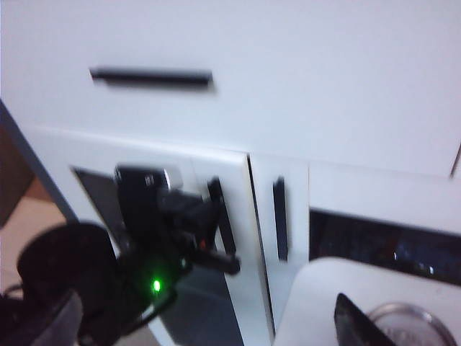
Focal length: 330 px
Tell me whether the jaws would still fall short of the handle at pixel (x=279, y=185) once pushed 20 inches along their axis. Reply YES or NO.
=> NO
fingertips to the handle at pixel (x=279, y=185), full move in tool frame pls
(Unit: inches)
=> Right: 2.1 inches / down: 5.0 inches / forward: 9.8 inches
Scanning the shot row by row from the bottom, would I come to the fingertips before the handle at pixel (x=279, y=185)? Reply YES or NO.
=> YES
